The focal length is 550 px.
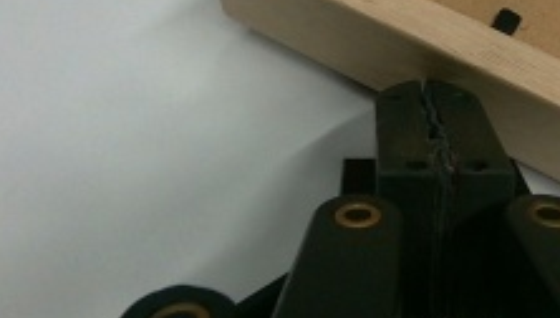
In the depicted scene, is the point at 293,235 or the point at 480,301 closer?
the point at 480,301

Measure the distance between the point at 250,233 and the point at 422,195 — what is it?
0.165ft

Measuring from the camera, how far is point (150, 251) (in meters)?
0.12

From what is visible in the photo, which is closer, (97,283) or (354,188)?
(354,188)

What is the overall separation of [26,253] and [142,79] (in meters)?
0.04

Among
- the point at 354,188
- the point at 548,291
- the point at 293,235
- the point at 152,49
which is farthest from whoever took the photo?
the point at 152,49

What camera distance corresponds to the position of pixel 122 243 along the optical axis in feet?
0.38

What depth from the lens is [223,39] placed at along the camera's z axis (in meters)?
0.13

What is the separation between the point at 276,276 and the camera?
0.11m

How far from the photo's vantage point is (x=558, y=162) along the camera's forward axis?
0.09 meters

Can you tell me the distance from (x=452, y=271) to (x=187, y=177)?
63 millimetres

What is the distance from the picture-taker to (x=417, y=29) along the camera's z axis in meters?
0.09

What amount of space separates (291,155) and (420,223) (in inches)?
1.99

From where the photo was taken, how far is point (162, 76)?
130 mm

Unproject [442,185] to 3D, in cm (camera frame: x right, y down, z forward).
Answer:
(2.1, 0.4, 6.9)

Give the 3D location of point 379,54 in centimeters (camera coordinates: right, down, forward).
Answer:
(2.0, -2.1, 10.5)

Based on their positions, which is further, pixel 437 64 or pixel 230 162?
pixel 230 162

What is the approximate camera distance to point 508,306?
0.228 ft

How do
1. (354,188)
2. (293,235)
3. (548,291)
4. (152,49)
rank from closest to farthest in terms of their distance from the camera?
1. (548,291)
2. (354,188)
3. (293,235)
4. (152,49)

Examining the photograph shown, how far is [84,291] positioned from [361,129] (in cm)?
6.3

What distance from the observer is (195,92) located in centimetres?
12.7

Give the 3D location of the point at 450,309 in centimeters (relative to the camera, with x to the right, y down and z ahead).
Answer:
(2.4, 2.1, 7.6)

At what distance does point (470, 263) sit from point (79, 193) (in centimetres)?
8.2
